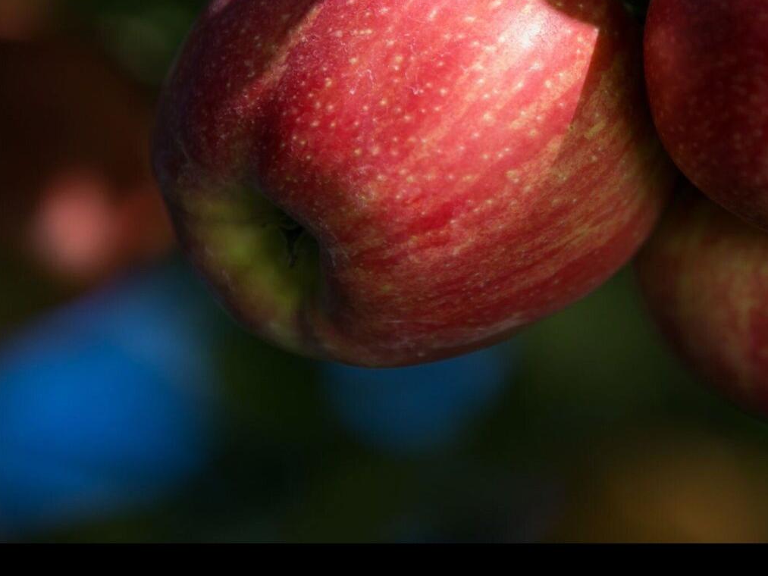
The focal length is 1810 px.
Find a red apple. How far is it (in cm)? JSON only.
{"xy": [408, 136], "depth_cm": 27.1}
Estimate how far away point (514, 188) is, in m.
0.275
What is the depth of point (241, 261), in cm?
29.3
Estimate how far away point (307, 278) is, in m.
0.294
